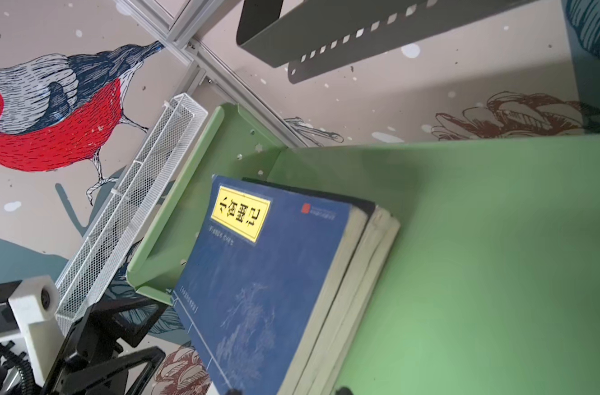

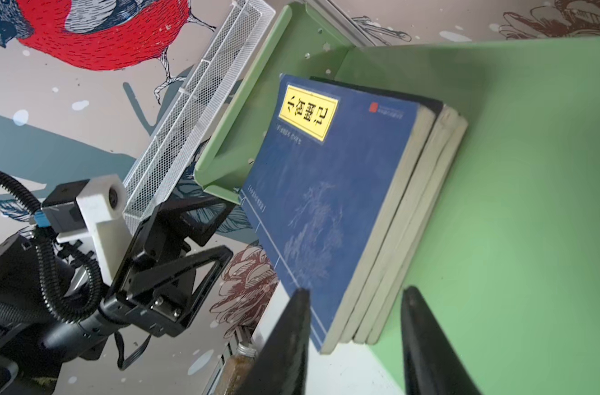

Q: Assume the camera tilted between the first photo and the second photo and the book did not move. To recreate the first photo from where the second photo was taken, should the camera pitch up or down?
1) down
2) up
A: 2) up
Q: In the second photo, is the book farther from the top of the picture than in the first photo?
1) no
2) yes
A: 1) no
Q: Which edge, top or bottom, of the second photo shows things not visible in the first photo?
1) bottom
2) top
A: 1) bottom
